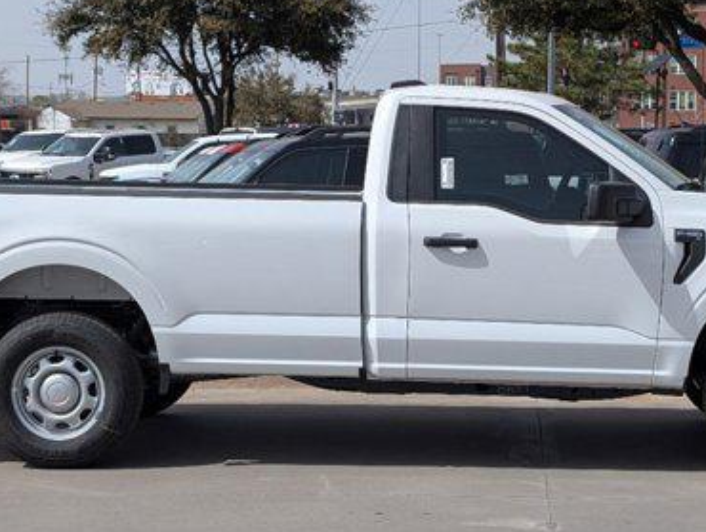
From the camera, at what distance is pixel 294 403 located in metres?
10.7

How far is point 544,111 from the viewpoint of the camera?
27.4 ft

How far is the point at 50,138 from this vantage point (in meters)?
38.1

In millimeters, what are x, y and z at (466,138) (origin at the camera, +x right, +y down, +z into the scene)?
(612, -689, 8388)

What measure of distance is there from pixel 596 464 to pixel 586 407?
1920 millimetres

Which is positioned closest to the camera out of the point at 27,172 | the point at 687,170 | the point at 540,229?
the point at 540,229

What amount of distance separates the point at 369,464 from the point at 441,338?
996 millimetres

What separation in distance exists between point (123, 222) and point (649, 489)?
3.12 meters

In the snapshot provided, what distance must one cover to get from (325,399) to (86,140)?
24.0 m

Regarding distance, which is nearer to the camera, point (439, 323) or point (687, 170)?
point (439, 323)

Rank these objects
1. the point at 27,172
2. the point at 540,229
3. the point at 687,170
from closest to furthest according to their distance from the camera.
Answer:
the point at 540,229, the point at 687,170, the point at 27,172

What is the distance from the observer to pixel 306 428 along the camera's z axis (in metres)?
9.83

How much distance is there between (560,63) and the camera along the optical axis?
200 feet

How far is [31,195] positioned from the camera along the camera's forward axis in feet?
27.6

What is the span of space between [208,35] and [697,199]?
37246mm

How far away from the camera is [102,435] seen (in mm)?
8416

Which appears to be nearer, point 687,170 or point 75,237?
point 75,237

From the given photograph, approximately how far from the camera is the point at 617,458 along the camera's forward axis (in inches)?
353

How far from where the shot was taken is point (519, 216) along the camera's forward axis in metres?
8.17

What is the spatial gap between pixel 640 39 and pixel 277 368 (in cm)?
2721

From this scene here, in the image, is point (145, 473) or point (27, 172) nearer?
point (145, 473)

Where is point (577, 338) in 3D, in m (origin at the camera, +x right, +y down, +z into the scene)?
(1.18, 0.38, 8.15)

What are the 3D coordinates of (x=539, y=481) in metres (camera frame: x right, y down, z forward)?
(0.99, 1.15, 8.32)
